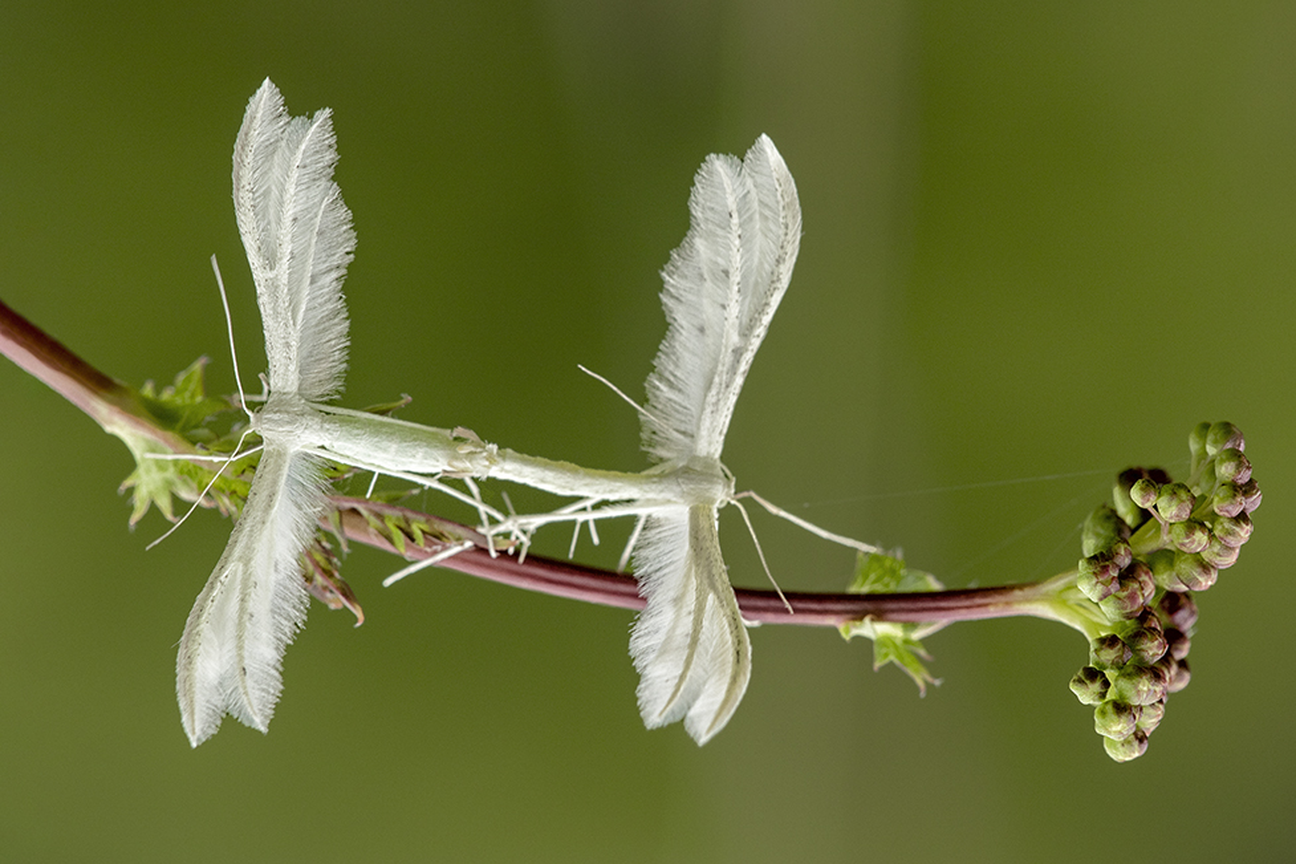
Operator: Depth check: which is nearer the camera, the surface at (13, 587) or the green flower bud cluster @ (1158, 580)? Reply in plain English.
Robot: The green flower bud cluster @ (1158, 580).
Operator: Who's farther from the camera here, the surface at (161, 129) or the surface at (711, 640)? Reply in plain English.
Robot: The surface at (161, 129), I'd say.
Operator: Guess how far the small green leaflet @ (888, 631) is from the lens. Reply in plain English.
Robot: Roughly 4.3 cm.
